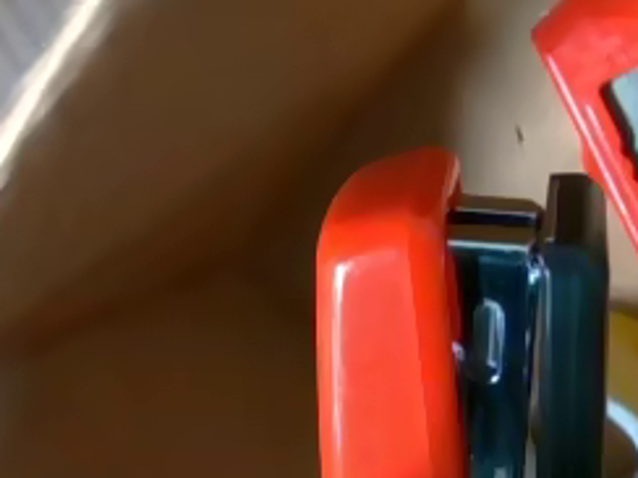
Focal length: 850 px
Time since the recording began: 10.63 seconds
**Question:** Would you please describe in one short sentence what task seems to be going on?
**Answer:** Items seem to be getting handled inside a box, perhaps to pick them out or pack them.

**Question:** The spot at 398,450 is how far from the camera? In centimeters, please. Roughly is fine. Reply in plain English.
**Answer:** By my estimate, the spot at 398,450 is 7 cm from the camera.

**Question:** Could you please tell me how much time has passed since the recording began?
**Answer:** 10.63 seconds

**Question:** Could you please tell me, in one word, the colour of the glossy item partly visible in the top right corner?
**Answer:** Red

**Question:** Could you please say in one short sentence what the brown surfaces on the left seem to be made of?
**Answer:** They seem to be made of cardboard.

